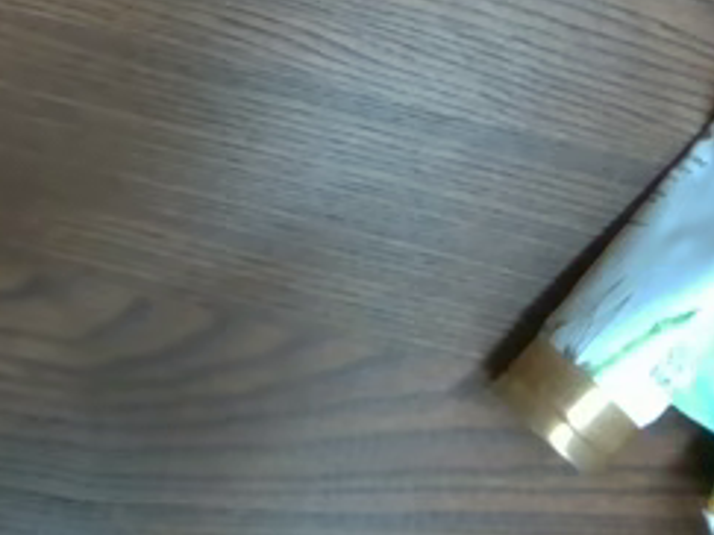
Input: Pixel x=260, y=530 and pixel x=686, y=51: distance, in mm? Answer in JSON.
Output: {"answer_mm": 245}
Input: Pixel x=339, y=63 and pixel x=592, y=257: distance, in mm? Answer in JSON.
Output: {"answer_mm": 122}
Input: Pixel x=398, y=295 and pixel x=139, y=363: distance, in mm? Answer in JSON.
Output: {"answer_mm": 100}
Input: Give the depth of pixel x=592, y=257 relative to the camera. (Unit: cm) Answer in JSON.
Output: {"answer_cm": 37.1}
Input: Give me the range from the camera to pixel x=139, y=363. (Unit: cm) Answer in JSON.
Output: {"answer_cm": 35.6}
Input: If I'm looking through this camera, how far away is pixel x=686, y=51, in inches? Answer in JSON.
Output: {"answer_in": 14.4}
